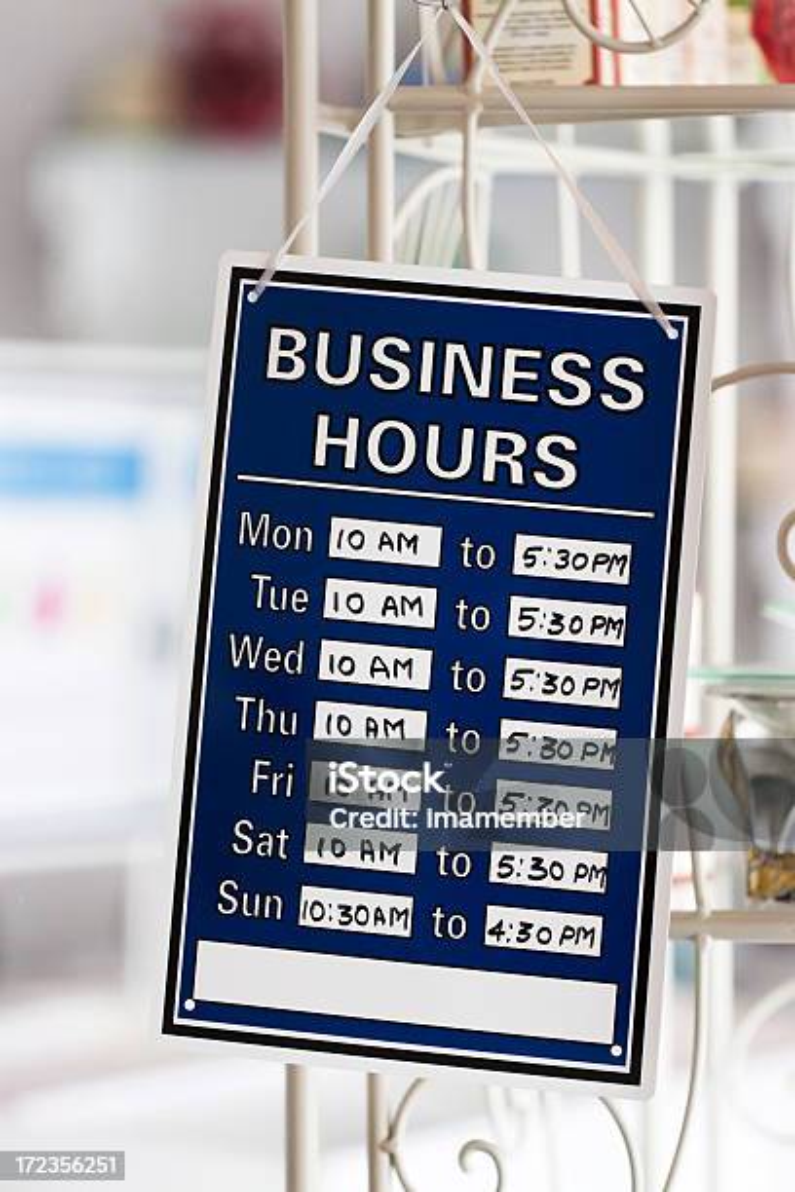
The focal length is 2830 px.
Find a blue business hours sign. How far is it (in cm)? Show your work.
Location: (439, 672)
Edge pixels: (410, 1064), (462, 275)
Apparent span = sqrt((462 - 410)**2 + (1064 - 275)**2) = 791 px
Physical span ~ 28.6 cm
Distance from the camera = focal length * physical span / apparent span = 2830 * 28.6 / 791 = 102.3 cm
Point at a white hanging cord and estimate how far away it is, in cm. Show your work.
Location: (345, 156)
Edge pixels: (252, 300), (443, 8)
Apparent span = sqrt((443 - 252)**2 + (300 - 8)**2) = 349 px
Physical span ~ 12.7 cm
Distance from the camera = focal length * physical span / apparent span = 2830 * 12.7 / 349 = 103.0 cm
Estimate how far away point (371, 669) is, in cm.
102.7
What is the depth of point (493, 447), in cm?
102.0
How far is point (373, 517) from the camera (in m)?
1.02
